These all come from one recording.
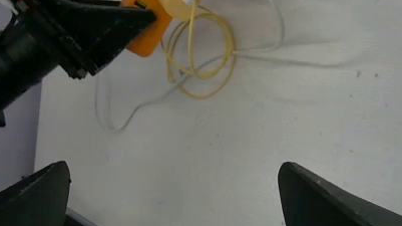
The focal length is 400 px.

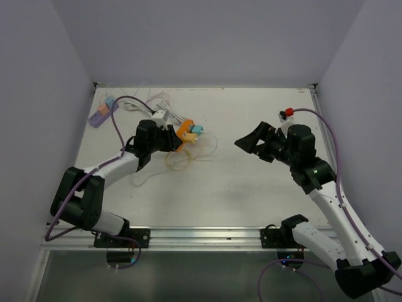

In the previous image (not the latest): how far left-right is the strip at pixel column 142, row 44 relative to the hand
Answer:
Left by 3.4 cm.
